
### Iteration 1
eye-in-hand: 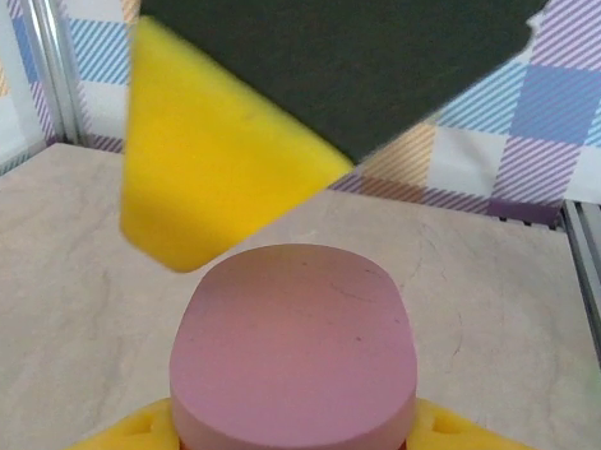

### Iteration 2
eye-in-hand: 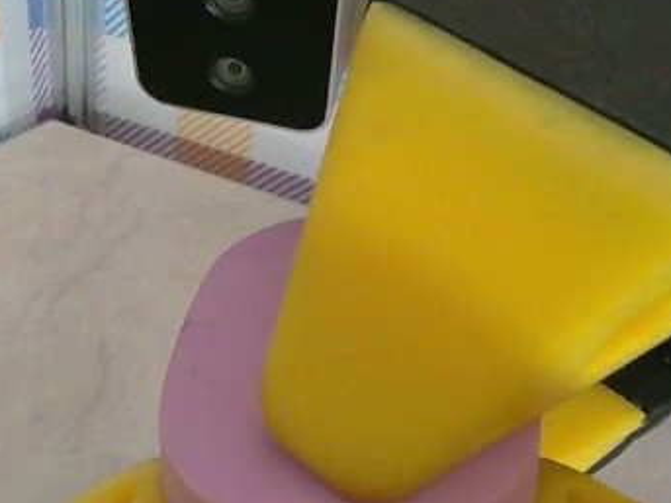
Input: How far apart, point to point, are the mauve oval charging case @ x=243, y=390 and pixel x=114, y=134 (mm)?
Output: 805 mm
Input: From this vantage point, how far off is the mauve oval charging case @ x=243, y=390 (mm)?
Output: 78 mm
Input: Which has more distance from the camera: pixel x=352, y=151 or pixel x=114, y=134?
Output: Pixel x=114, y=134
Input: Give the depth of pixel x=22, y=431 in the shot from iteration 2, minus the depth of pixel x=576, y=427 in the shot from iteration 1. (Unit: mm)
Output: 72 mm
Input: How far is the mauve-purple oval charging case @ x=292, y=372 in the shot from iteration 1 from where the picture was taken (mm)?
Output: 73 mm
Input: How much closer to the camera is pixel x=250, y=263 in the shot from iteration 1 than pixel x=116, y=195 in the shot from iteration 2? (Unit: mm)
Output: 565 mm
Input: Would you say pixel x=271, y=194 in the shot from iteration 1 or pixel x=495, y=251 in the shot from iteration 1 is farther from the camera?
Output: Pixel x=495, y=251 in the shot from iteration 1
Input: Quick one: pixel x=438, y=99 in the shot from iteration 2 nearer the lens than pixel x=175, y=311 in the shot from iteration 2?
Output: Yes
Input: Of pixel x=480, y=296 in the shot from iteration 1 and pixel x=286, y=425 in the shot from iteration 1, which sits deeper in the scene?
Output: Pixel x=480, y=296 in the shot from iteration 1
